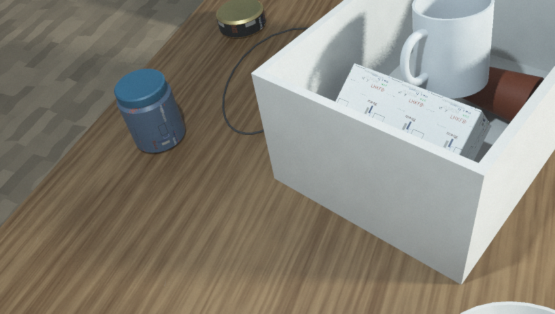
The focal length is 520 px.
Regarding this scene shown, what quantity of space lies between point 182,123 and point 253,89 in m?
0.13

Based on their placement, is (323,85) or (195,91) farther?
(195,91)

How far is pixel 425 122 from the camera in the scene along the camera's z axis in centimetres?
57.2

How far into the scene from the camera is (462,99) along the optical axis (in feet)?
2.39

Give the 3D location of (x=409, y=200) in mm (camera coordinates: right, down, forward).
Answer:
(128, 42, 509)

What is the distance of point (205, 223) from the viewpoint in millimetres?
643

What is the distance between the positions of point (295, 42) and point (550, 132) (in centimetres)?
29.5

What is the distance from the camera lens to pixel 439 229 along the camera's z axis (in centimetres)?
50.6

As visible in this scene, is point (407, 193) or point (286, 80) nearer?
point (407, 193)

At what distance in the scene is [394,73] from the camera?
0.79 m

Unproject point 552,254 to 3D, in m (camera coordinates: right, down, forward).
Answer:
(0.288, 0.103, 0.549)

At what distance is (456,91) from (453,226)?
0.612 feet

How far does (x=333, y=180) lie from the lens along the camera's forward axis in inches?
22.89

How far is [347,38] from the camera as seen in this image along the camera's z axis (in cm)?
65.6

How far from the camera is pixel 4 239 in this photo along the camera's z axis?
0.67 meters

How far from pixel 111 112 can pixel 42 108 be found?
1.26m

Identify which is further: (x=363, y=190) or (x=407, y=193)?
(x=363, y=190)

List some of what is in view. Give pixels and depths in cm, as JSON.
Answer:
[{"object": "can", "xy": [241, 18], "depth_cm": 89.7}, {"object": "mug", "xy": [449, 46], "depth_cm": 56.8}, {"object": "jar", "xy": [149, 110], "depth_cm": 68.5}]
